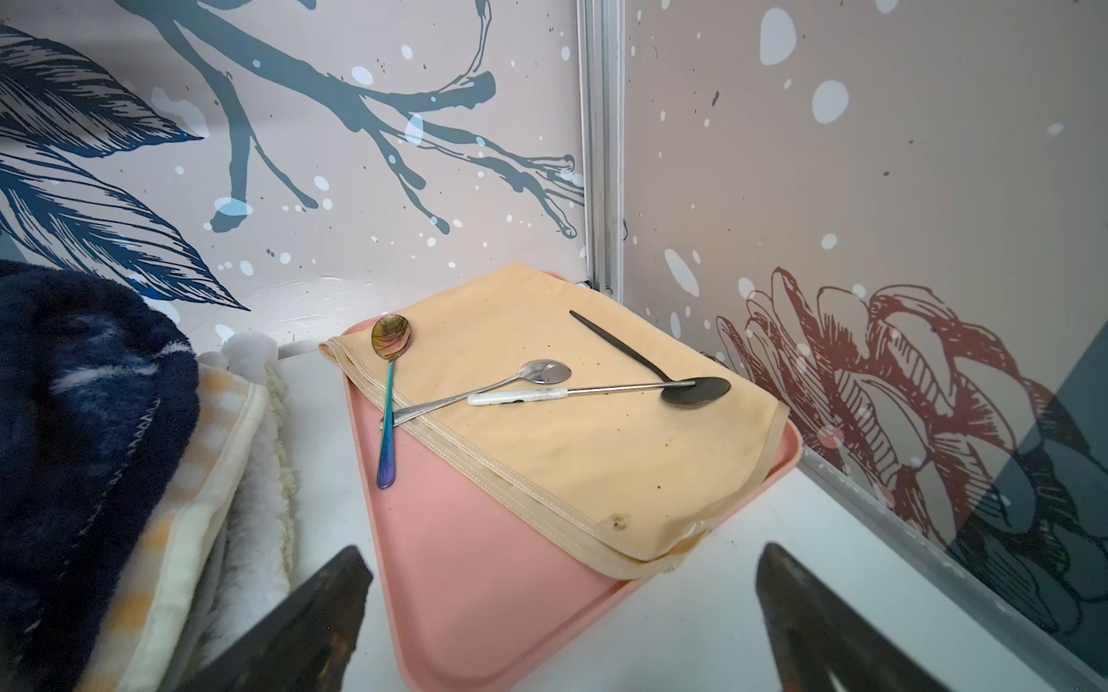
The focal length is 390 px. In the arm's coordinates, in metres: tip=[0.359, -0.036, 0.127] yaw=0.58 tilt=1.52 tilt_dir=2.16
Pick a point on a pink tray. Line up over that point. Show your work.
Pink tray: pixel (479, 540)
Going straight down, the gripper lands: below the image
Gap right in the image ≈ -0.050 m
Gap up in the image ≈ 0.086 m
Image right, in the arm's axes = (cos(yaw), sin(yaw)) = (cos(0.58), sin(0.58)) = (0.836, 0.548)
Image up, in the arm's axes = (-sin(yaw), cos(yaw)) = (-0.548, 0.836)
Move = gap right * image right + gap up * image up = -0.050 * (0.836, 0.548) + 0.086 * (-0.548, 0.836) = (-0.089, 0.044) m
New position = tip + move = (0.359, -0.036) + (-0.089, 0.044) = (0.270, 0.008) m
Distance to move = sqrt((-0.089)^2 + 0.044^2) = 0.099 m
Already lined up (within 0.02 m)? 0.099 >= 0.02, so no
